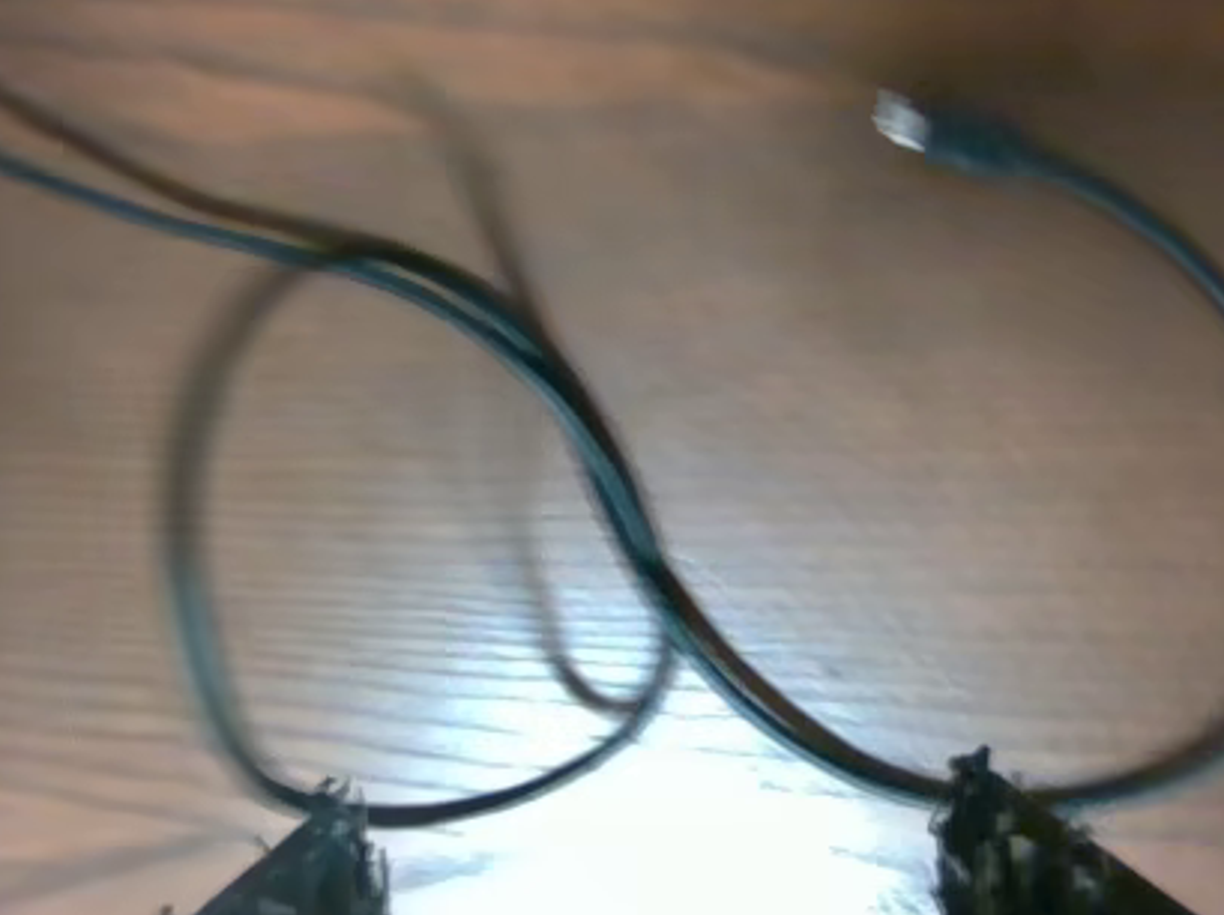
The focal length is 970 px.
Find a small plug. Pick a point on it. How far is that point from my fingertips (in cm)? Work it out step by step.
Where the fingertips would meet: at (626, 875), depth ≈ 9.5 cm
Small plug: at (968, 139), depth ≈ 20.4 cm
Forward = object depth − fingertip depth = 20.4 − 9.5 = 10.9 cm
Right of the fingertips ≈ 7.2 cm
Down from the fingertips ≈ -11.5 cm
Distance = √(forward² + right² + down²) = √(10.9² + 7.2² + (-11.5)²) = 17.4 cm
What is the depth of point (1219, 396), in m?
0.20
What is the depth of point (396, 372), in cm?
23.5
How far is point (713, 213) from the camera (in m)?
0.22
